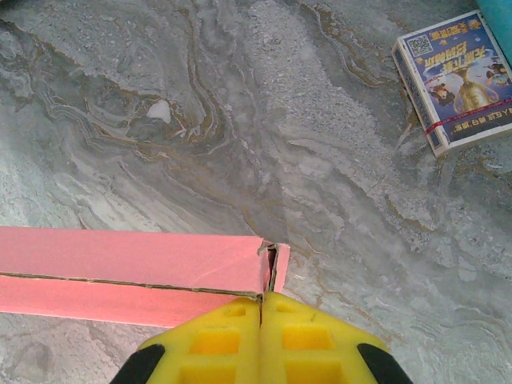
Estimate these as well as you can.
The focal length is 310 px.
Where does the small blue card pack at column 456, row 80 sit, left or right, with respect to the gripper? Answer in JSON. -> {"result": "right"}
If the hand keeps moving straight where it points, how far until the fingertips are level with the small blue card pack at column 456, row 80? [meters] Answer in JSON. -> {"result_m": 0.154}
